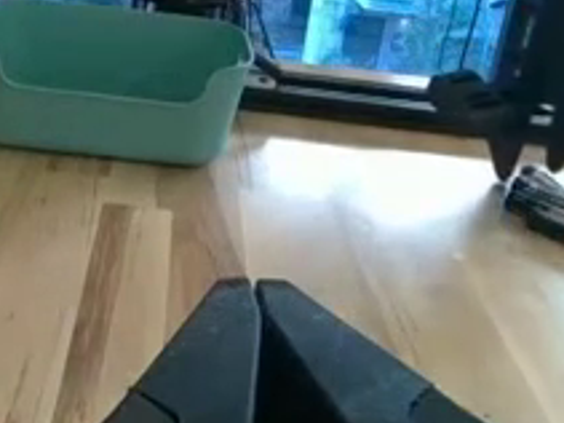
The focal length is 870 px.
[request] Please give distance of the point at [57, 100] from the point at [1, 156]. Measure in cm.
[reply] ~5.6 centimetres
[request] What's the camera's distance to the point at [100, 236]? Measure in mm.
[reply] ~496 millimetres
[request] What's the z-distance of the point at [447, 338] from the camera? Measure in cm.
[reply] ~46.6 centimetres
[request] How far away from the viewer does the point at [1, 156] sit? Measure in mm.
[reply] ~573 millimetres
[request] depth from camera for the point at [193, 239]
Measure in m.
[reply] ~0.514 metres
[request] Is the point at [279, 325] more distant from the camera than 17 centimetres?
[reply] no
